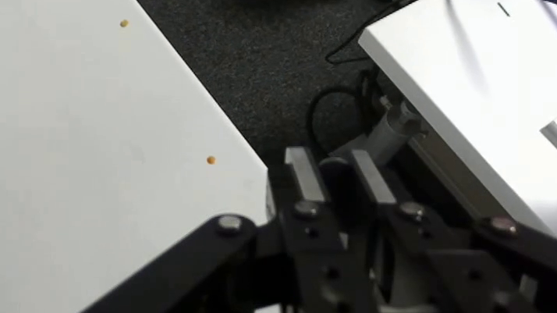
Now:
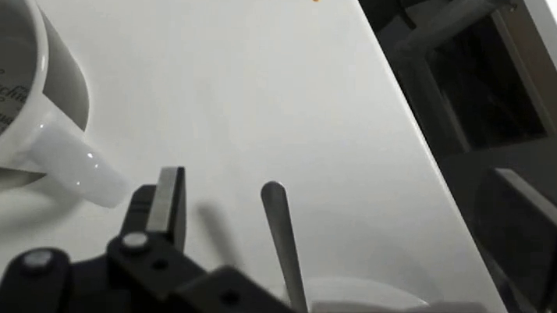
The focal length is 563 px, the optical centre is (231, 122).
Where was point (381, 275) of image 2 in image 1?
out of view
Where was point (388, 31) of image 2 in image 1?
hidden
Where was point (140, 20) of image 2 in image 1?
[13, 225]
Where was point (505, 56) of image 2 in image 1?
[434, 182]
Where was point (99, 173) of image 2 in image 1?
out of view
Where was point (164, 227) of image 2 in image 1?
on the gripper
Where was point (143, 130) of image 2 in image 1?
out of view
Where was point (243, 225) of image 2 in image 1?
out of view
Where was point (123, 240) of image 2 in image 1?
on the gripper
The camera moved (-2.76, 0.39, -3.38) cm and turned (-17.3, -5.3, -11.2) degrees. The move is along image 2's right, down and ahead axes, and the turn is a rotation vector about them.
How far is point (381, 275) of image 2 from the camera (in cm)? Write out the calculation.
In image 1: out of view, so can't triangulate
Estimated depth ≈ 29.6 cm
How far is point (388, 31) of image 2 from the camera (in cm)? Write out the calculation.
In image 1: hidden, so can't triangulate
Estimated depth ≈ 101.0 cm
